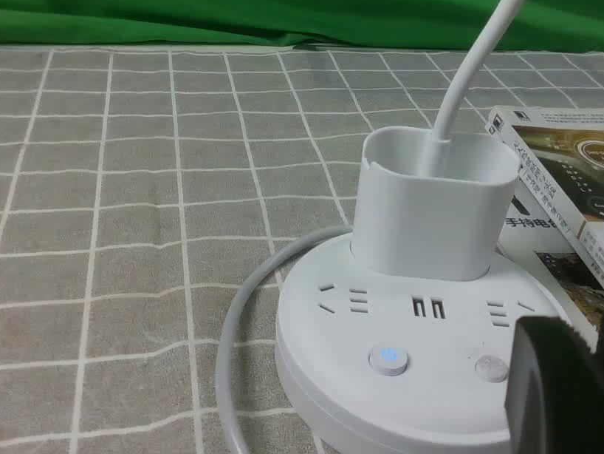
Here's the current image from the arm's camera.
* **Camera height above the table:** 0.231 m
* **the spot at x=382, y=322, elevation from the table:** 0.029 m
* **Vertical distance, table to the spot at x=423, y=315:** 0.029 m
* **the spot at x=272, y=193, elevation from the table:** 0.000 m
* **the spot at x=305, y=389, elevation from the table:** 0.019 m
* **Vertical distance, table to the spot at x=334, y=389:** 0.027 m
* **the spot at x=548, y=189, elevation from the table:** 0.031 m
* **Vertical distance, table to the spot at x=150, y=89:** 0.000 m
